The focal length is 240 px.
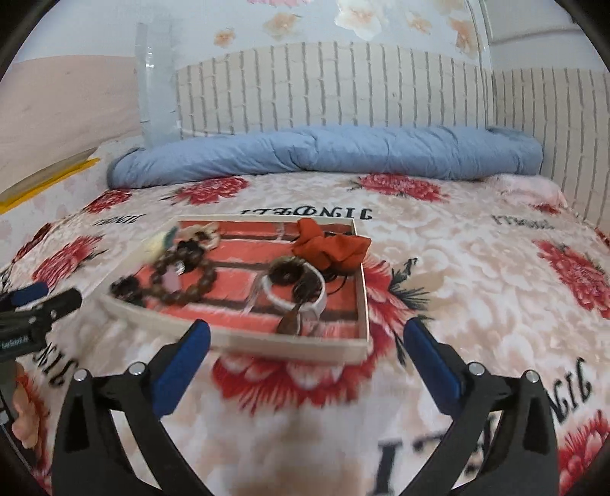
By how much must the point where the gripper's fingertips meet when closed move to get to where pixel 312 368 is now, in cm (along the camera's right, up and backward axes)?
(0.5, -6.6, -5.6)

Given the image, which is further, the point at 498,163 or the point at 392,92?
the point at 392,92

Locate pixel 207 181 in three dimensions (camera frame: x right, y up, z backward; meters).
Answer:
(-0.358, 0.252, -0.779)

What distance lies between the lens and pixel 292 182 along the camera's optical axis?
66.6 centimetres

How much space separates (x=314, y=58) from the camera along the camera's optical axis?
2.863 ft

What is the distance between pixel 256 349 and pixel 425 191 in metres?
0.59

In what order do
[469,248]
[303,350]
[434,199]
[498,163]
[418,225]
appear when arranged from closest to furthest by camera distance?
[303,350], [469,248], [418,225], [434,199], [498,163]

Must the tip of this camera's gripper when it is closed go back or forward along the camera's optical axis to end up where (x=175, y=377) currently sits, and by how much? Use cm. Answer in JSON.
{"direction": "back", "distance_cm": 6.0}

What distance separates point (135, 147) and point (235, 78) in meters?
0.68

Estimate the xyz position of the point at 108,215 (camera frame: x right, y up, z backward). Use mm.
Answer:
(-683, 119, -592)

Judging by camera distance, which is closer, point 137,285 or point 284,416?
point 284,416

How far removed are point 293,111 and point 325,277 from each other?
105.0cm

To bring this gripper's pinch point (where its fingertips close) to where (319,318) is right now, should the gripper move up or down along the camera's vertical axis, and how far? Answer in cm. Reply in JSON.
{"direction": "down", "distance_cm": 3.1}

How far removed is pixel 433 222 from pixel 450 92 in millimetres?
1055

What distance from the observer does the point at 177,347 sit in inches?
3.11

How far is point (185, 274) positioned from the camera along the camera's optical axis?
11.62 inches

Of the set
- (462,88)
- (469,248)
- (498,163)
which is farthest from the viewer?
(462,88)

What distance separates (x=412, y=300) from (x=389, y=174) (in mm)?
599

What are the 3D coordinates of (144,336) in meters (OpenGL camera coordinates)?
(-0.180, -0.096, -0.203)

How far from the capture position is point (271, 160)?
0.75 m

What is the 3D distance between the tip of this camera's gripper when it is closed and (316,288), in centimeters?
9.9

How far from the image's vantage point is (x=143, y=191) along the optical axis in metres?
0.81

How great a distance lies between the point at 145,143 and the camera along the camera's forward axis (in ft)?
3.46

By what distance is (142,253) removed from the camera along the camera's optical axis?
310 millimetres

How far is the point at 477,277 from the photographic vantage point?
0.855 ft

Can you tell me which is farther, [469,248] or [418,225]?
[418,225]

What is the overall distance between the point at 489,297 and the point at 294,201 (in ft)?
1.41
